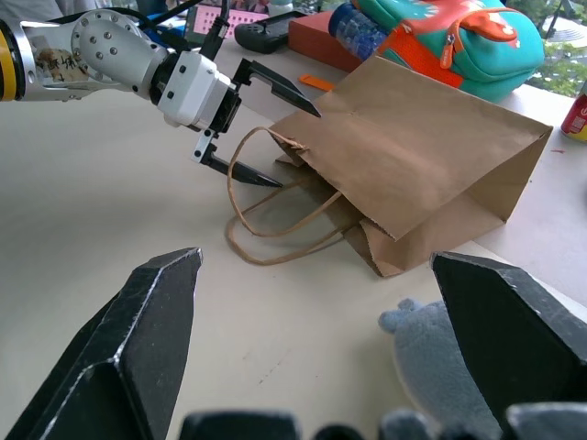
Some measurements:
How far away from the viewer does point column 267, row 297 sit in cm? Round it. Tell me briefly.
Roughly 27 cm.

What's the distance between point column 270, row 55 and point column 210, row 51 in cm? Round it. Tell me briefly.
About 44 cm apart.

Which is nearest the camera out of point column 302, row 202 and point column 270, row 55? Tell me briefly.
Should be point column 302, row 202.

